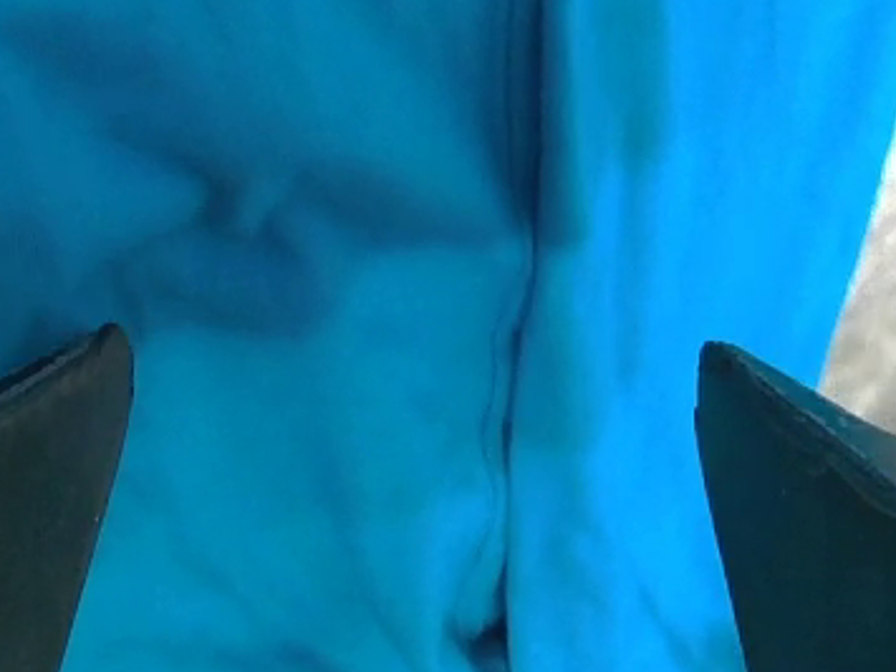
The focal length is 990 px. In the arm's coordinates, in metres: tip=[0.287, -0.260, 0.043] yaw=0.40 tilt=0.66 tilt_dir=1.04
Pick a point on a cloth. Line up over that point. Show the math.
Cloth: at (397, 21)
Where the gripper would land: (329, 276)
Offset right in the picture ≈ 0.011 m
Offset up in the picture ≈ 0.044 m
Picture right, in the arm's axes = (cos(yaw), sin(yaw)) = (cos(0.40), sin(0.40)) = (0.921, 0.389)
Picture up, in the arm's axes = (-sin(yaw), cos(yaw)) = (-0.389, 0.921)
Move = offset right · picture right + offset up · picture up = 0.011 · (0.921, 0.389) + 0.044 · (-0.389, 0.921) = (-0.007, 0.045) m
Target = tip + move = (0.287, -0.260) + (-0.007, 0.045) = (0.280, -0.215) m
Length of the move = √((-0.007)² + 0.045²) = 0.046 m
Lined up before moving (within 0.02 m)? 0.046 ≥ 0.02, so no
